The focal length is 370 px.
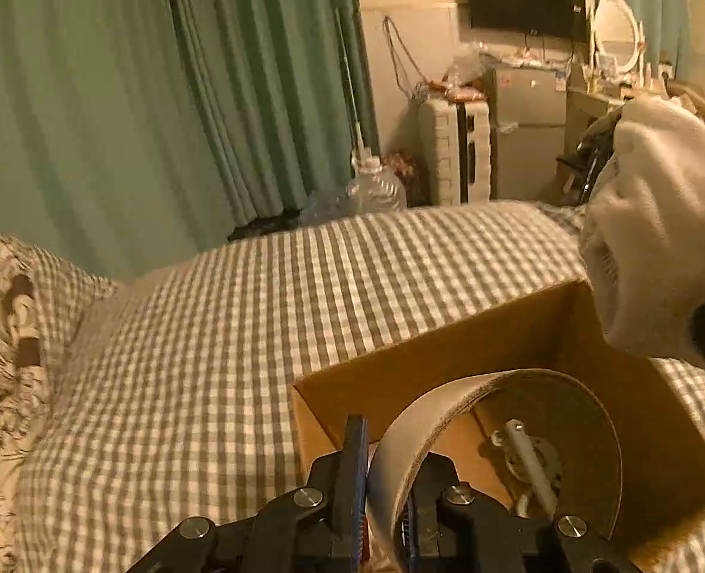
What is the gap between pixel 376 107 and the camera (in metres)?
1.867

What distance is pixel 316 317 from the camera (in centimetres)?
39.9

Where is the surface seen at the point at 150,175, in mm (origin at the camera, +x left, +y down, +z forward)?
(758, -436, 1195)

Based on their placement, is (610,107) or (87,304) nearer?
(87,304)

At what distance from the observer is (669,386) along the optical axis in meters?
0.150

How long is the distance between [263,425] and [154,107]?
1.485 m

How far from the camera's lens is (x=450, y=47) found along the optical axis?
162.7 cm

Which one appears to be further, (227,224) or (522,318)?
(227,224)

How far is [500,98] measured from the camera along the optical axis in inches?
57.17

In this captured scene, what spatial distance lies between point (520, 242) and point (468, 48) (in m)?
1.753

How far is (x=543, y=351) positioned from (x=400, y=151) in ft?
6.154

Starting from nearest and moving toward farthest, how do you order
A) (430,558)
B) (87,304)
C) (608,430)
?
(430,558), (608,430), (87,304)

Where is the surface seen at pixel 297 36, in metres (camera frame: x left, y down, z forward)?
(0.312, -1.346, 1.627)

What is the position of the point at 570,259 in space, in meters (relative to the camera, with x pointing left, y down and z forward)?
(-0.273, -0.041, 0.407)

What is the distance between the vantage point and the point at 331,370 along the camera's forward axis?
22.3 centimetres

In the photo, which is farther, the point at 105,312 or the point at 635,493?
the point at 105,312

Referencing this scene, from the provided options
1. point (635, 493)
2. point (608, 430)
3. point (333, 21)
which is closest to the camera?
point (608, 430)

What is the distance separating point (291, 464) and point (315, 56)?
2012 mm

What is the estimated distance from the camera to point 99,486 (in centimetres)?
25.7

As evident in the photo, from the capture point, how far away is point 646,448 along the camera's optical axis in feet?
0.552

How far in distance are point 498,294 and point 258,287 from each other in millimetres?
291

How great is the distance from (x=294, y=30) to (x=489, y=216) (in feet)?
5.773

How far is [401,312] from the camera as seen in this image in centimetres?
37.9
